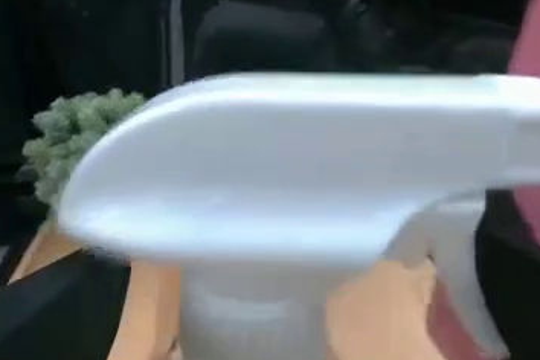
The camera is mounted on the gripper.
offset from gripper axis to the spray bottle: 7 mm to the left, 26 mm up
